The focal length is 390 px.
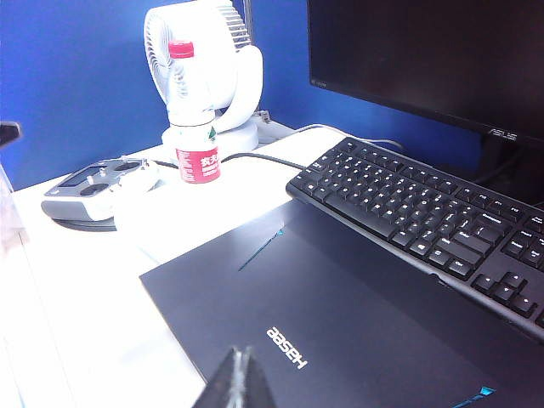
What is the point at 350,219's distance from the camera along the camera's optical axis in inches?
20.03

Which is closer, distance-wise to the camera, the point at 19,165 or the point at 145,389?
the point at 145,389

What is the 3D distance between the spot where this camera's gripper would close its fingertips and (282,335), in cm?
27.0

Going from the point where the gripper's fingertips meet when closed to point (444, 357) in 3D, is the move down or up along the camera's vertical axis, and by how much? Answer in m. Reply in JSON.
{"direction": "down", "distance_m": 0.091}

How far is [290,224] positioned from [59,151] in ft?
1.77

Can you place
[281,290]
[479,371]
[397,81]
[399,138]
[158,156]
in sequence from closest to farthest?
[479,371] → [281,290] → [397,81] → [399,138] → [158,156]

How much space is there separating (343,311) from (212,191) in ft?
0.97

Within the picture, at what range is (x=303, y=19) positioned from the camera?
757 mm

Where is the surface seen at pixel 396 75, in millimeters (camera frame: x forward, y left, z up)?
(494, -152, 162)

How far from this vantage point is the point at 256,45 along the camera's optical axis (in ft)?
3.00

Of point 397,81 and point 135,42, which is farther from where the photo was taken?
point 135,42

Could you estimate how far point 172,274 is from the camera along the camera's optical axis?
0.43m

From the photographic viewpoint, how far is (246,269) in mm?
426

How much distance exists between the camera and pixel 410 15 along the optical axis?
444mm

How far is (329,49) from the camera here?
0.56 m

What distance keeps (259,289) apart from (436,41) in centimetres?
33.5

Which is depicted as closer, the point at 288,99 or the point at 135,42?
the point at 135,42

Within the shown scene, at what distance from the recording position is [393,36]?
474mm

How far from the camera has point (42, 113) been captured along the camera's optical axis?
72.0cm

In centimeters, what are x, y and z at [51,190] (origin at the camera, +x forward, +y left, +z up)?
(64.4, 37.4, 2.0)

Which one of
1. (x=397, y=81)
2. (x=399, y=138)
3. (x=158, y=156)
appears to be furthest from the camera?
(x=158, y=156)

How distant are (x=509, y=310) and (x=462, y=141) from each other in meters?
0.30

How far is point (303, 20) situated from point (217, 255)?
1.743 ft

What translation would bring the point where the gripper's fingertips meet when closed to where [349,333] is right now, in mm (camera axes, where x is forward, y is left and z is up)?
(253, -74, -81)

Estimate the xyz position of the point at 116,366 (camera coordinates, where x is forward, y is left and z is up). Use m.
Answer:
(0.368, 0.152, -0.155)

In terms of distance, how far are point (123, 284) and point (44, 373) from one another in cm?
12.0

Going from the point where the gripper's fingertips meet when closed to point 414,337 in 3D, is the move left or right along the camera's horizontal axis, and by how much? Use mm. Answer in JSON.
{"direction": "right", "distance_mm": 130}
